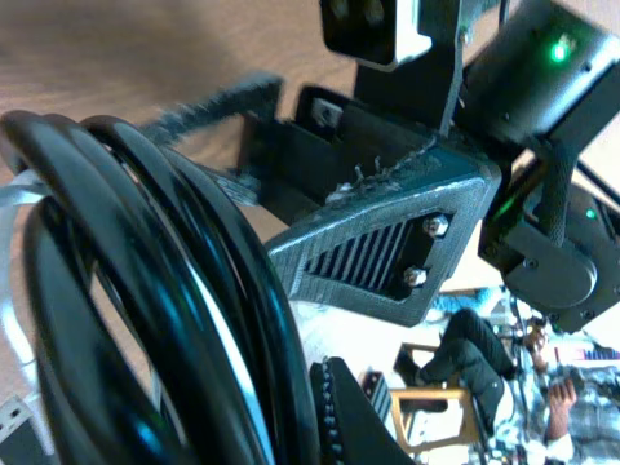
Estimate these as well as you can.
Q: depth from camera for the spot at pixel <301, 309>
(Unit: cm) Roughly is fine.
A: ~51 centimeters.
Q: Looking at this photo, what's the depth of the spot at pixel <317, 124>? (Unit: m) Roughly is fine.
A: ~0.20 meters.
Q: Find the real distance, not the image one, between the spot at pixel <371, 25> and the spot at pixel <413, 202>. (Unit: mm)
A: ~74 millimeters.
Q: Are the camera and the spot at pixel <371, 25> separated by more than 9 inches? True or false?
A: False.
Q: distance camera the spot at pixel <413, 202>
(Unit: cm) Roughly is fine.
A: ~13 centimeters.
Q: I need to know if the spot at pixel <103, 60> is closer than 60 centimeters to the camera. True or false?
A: True.
